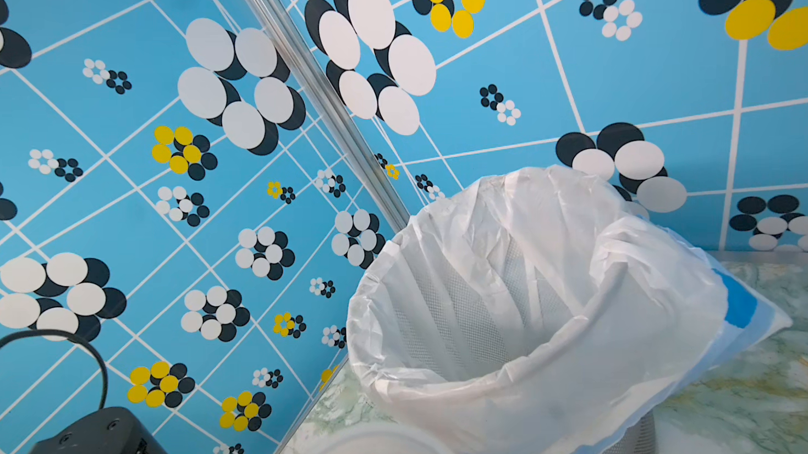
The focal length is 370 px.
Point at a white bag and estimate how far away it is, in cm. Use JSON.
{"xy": [539, 313], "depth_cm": 43.2}
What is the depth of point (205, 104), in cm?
62.6
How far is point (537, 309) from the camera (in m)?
0.43
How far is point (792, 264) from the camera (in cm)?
42.2
